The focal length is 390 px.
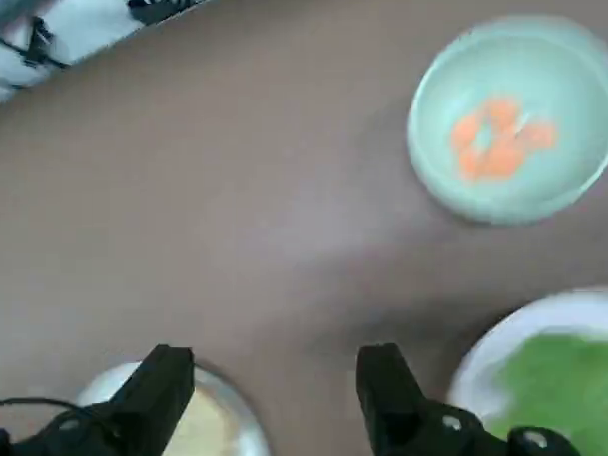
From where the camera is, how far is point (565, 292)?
0.896 feet

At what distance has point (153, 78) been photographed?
352 mm

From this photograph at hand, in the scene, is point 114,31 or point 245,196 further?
point 114,31

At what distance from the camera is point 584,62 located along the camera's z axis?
0.246 metres

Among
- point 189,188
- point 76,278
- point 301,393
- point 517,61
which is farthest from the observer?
point 76,278

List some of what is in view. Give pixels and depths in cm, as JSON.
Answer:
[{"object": "plate", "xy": [225, 433], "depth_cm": 28.7}]

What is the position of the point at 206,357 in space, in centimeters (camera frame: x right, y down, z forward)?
(-8.6, 11.4, 33.8)

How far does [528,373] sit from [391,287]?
112mm

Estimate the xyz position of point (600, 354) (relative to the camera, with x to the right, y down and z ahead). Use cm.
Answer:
(20.2, 8.7, 26.1)

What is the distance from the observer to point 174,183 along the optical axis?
346 millimetres

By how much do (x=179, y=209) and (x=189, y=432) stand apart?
0.182 m

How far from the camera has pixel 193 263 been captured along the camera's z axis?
13.46 inches

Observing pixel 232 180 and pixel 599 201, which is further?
pixel 232 180

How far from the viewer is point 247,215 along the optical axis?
0.330 meters

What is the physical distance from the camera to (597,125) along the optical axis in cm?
24.3

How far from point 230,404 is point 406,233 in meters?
0.196

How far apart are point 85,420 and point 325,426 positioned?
0.261 metres

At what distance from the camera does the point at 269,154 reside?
32.6 centimetres
